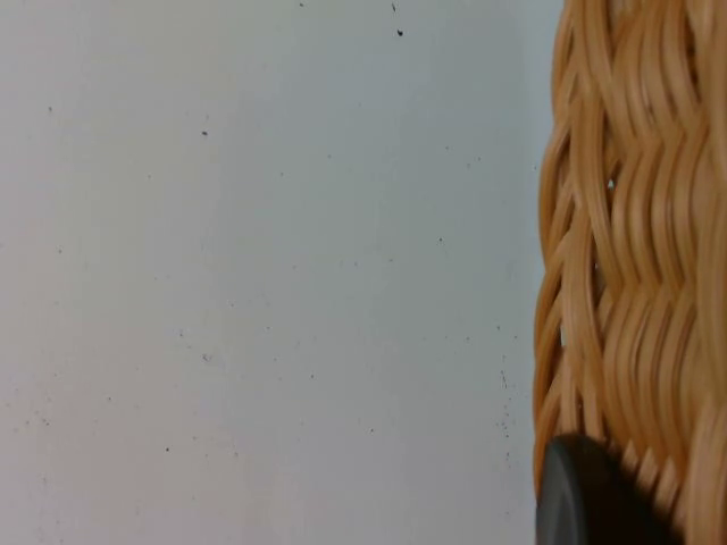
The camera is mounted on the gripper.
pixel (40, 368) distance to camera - 9.2 inches
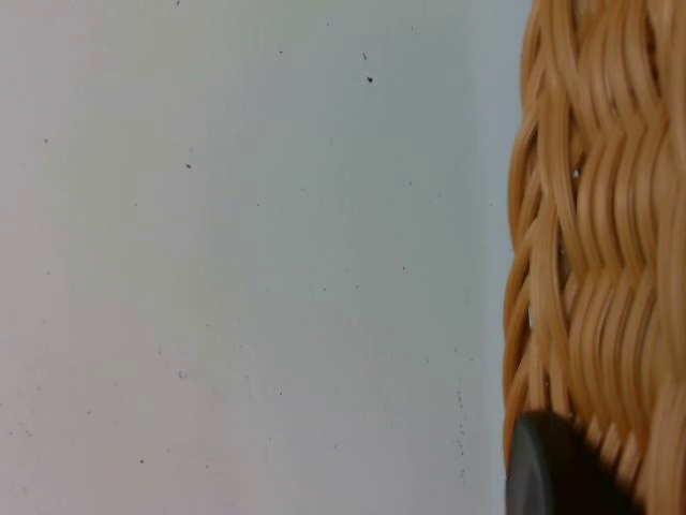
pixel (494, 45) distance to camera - 13.4 inches
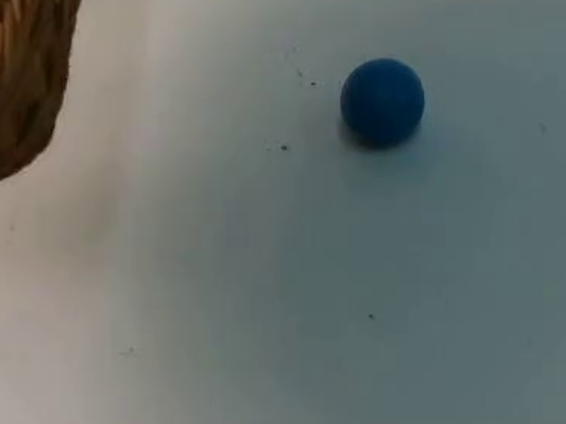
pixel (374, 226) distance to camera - 18.2 inches
